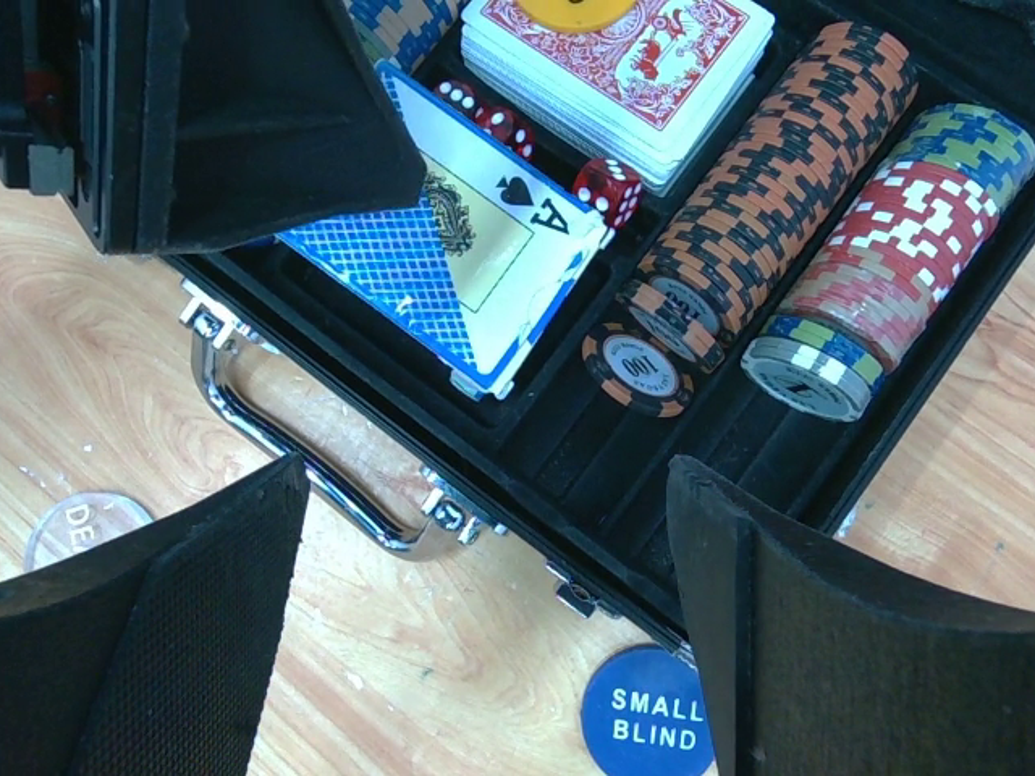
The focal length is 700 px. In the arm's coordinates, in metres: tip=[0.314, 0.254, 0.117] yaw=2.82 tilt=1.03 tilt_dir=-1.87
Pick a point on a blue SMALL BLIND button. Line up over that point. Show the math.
Blue SMALL BLIND button: at (644, 720)
Going straight down, the gripper lands at: (505, 482)
Error right in the picture: about 0.045 m
Error up in the picture: about -0.079 m
Picture right, in the arm's axes = (cos(yaw), sin(yaw)) = (cos(2.82), sin(2.82)) = (-0.949, 0.316)
Picture up, in the arm's axes = (-sin(yaw), cos(yaw)) = (-0.316, -0.949)
Move = error right * picture right + error up * picture up = 0.045 * (-0.949, 0.316) + (-0.079) * (-0.316, -0.949) = (-0.018, 0.089) m
Goal = tip + move = (0.314, 0.254) + (-0.018, 0.089) = (0.296, 0.343) m
Distance to move = sqrt((-0.018)^2 + 0.089^2) = 0.091 m
Lined up before the move (within 0.02 m)? 0.091 >= 0.02, so no
